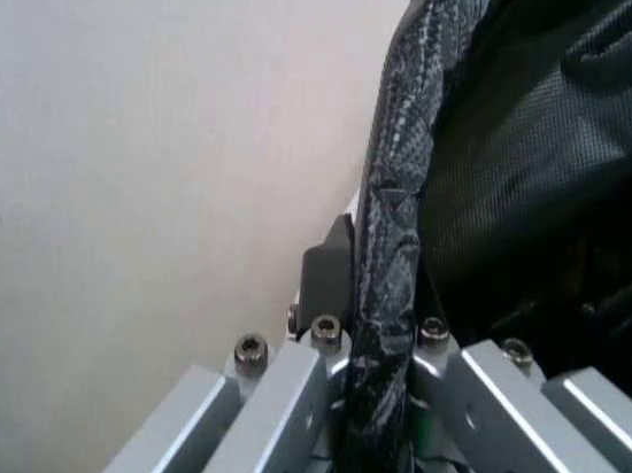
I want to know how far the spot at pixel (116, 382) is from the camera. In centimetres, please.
approximately 41 centimetres
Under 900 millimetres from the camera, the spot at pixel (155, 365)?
yes
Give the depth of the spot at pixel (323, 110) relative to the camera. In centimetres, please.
approximately 35 centimetres
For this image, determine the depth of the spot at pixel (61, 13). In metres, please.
approximately 0.33 metres
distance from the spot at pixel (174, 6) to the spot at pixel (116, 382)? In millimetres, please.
approximately 303 millimetres
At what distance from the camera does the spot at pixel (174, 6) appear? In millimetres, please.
approximately 328 millimetres
